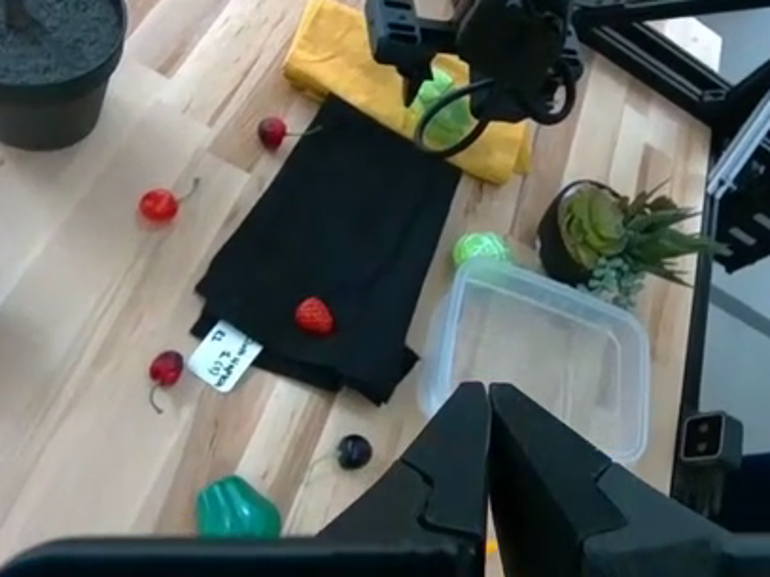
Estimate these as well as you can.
Going from the black cloth @ (x=333, y=239) to the white tag @ (x=220, y=360) in camera left/right, up/down and forward/back terms: 6.9 cm left, 9.2 cm down and 6.5 cm back.
The position of the red berry @ (x=313, y=314), relative to the black cloth @ (x=333, y=239) in the camera's left/right, up/down and forward/back directions, is 0.8 cm left, 6.1 cm down and 4.3 cm back.
